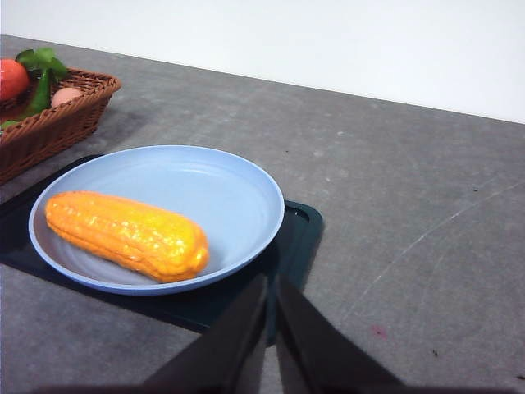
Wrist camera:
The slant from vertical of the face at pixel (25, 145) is 24°.
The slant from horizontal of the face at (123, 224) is 27°.
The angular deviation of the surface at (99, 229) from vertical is 42°.
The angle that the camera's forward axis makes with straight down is 57°.
